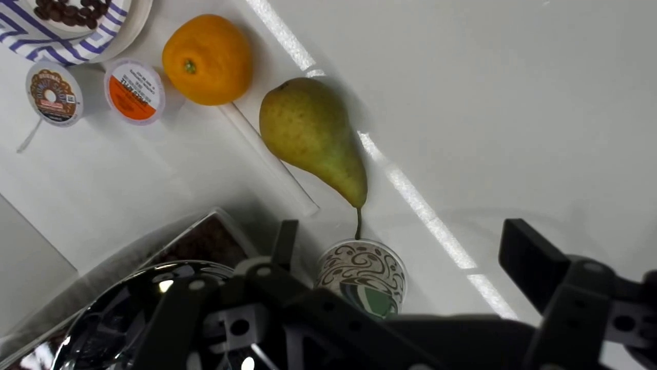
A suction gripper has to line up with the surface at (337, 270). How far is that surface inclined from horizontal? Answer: about 84 degrees
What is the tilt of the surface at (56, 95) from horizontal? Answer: about 2 degrees
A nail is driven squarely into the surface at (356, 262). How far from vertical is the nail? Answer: about 85 degrees
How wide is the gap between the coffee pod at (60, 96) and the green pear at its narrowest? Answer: about 14.4 centimeters
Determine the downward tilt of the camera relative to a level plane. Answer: about 70 degrees
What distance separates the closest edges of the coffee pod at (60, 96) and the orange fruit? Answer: about 7.9 centimeters
